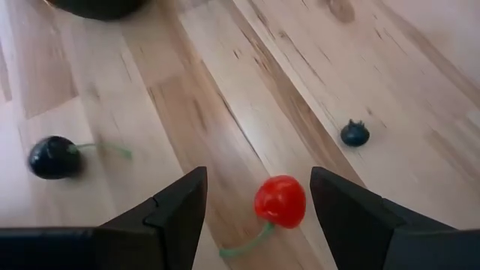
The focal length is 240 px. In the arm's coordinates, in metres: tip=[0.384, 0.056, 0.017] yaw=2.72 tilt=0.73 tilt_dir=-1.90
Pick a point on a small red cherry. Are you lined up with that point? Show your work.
Small red cherry: at (279, 202)
Going straight down, the gripper lands at: (264, 184)
Offset right in the image ≈ 0.007 m
Offset up in the image ≈ -0.009 m
Image right, in the arm's axes = (cos(yaw), sin(yaw)) = (cos(2.72), sin(2.72)) = (-0.912, 0.409)
Image up, in the arm's axes = (-sin(yaw), cos(yaw)) = (-0.409, -0.912)
Move = offset right * image right + offset up * image up = 0.007 * (-0.912, 0.409) + (-0.009) * (-0.409, -0.912) = (-0.003, 0.011) m
New position = tip + move = (0.384, 0.056) + (-0.003, 0.011) = (0.381, 0.067) m
Length of the move = sqrt((-0.003)^2 + 0.011^2) = 0.011 m
Lined up (within 0.02 m)? 0.011 < 0.02, so yes
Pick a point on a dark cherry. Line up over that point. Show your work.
Dark cherry: at (52, 158)
Going straight down, the gripper lands at: (264, 184)
Offset right in the image ≈ -0.118 m
Offset up in the image ≈ 0.016 m
Image right, in the arm's axes = (cos(yaw), sin(yaw)) = (cos(2.72), sin(2.72)) = (-0.912, 0.409)
Image up, in the arm's axes = (-sin(yaw), cos(yaw)) = (-0.409, -0.912)
Move = offset right * image right + offset up * image up = -0.118 * (-0.912, 0.409) + 0.016 * (-0.409, -0.912) = (0.101, -0.063) m
New position = tip + move = (0.384, 0.056) + (0.101, -0.063) = (0.485, -0.007) m
Length of the move = sqrt(0.101^2 + (-0.063)^2) = 0.119 m
Lined up before moving (within 0.02 m)? 0.119 >= 0.02, so no
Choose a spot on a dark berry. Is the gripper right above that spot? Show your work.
Dark berry: at (354, 133)
Going straight down, the gripper lands at: (264, 184)
Offset right in the image ≈ 0.052 m
Offset up in the image ≈ 0.029 m
Image right, in the arm's axes = (cos(yaw), sin(yaw)) = (cos(2.72), sin(2.72)) = (-0.912, 0.409)
Image up, in the arm's axes = (-sin(yaw), cos(yaw)) = (-0.409, -0.912)
Move = offset right * image right + offset up * image up = 0.052 * (-0.912, 0.409) + 0.029 * (-0.409, -0.912) = (-0.059, -0.005) m
New position = tip + move = (0.384, 0.056) + (-0.059, -0.005) = (0.325, 0.051) m
Length of the move = sqrt((-0.059)^2 + (-0.005)^2) = 0.059 m
Lined up (within 0.02 m)? 0.059 >= 0.02, so no
